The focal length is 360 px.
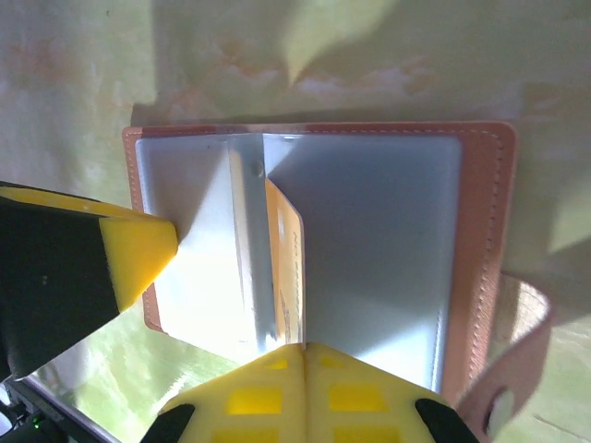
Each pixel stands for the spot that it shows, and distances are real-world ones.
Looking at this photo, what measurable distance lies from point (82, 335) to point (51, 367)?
28.1cm

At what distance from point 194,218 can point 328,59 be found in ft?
0.269

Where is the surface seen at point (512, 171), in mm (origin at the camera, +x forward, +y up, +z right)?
(91, 13, 55)

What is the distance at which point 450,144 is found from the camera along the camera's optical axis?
94mm

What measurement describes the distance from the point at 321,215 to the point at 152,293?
119 millimetres

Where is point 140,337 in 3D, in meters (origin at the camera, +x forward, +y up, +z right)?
(0.221, -0.071, -0.097)

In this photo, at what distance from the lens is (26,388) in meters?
0.382

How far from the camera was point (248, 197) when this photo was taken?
0.132 metres

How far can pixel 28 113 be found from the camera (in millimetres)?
218

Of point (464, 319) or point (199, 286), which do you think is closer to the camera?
point (464, 319)

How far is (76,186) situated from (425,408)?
22.2cm

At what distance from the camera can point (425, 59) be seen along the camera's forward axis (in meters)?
0.095

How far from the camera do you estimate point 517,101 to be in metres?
0.087

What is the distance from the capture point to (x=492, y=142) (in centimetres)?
9.1

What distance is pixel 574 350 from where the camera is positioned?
0.311ft

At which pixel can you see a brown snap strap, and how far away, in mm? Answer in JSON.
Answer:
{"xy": [517, 368], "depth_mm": 94}

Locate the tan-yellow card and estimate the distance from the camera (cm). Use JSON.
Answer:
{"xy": [288, 268], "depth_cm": 11.9}

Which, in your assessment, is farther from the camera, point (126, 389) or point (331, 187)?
point (126, 389)

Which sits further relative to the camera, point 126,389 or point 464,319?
point 126,389
